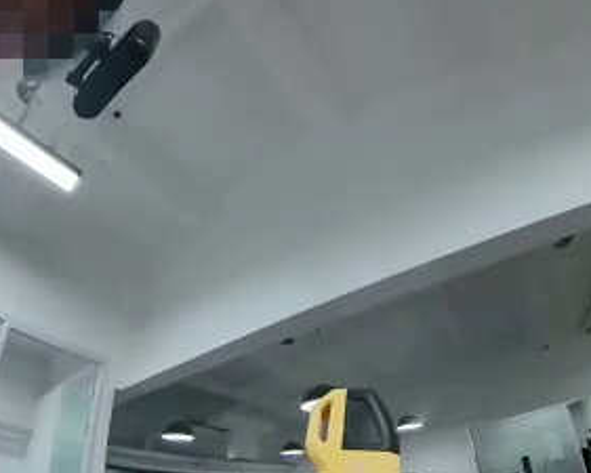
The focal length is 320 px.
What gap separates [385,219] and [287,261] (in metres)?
0.677

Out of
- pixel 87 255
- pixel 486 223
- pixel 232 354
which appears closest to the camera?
pixel 486 223

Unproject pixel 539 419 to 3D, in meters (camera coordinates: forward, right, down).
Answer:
(3.814, 4.175, 2.950)

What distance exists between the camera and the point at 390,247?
160.0 centimetres

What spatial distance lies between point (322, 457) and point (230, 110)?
8.986 ft

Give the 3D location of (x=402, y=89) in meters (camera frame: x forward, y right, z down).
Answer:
(2.369, 0.779, -1.164)

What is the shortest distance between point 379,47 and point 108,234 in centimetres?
291.4

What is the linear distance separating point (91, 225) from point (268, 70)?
2.175m

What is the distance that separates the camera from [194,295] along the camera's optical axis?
99.37 inches

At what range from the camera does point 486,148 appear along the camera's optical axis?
1624mm

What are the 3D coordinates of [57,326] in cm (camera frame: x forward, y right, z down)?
(246.4, -211.4, 66.4)

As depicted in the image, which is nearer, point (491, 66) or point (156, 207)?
point (491, 66)

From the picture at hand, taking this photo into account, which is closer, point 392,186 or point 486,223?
point 486,223

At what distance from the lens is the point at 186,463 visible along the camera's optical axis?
423.8 centimetres

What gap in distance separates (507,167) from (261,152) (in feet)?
6.225

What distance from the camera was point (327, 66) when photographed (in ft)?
7.656

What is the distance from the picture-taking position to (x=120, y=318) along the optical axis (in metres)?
2.926

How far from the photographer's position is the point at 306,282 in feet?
5.969

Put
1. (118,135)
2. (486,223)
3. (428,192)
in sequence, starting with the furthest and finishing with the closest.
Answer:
(118,135) → (428,192) → (486,223)

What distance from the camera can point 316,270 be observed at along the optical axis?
6.007 feet

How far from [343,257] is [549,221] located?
105.6 centimetres

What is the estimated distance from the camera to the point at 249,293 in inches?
82.41
